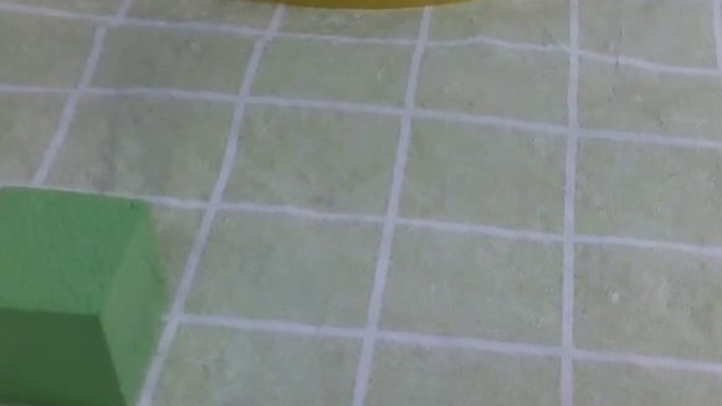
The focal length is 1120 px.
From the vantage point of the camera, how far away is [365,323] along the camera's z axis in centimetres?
27.7

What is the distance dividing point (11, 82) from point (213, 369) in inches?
5.07

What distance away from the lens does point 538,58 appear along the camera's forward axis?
0.35 metres

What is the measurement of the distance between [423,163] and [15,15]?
0.14 metres

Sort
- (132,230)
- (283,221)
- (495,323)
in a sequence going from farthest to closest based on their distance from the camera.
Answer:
(283,221) → (495,323) → (132,230)

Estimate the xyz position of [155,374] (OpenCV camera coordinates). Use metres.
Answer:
(-0.048, 0.040, 0.267)

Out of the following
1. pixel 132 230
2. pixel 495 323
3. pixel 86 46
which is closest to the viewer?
pixel 132 230

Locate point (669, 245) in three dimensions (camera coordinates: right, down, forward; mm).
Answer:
(82, 11, 295)

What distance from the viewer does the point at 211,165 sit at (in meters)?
0.32

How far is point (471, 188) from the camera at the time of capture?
0.31 metres

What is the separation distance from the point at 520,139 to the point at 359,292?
74mm

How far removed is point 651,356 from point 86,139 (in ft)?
0.55

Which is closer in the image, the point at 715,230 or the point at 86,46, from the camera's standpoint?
the point at 715,230

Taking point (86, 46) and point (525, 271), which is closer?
point (525, 271)

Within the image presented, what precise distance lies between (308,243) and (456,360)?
54 mm

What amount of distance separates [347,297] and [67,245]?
0.07 metres

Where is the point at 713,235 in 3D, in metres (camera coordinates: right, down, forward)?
(0.095, 0.009, 0.297)

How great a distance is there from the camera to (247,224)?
302mm

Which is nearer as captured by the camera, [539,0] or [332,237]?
[332,237]

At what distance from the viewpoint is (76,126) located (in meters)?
0.33

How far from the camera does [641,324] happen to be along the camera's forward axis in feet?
0.90

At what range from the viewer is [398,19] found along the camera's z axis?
369mm

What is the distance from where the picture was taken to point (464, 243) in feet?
0.97
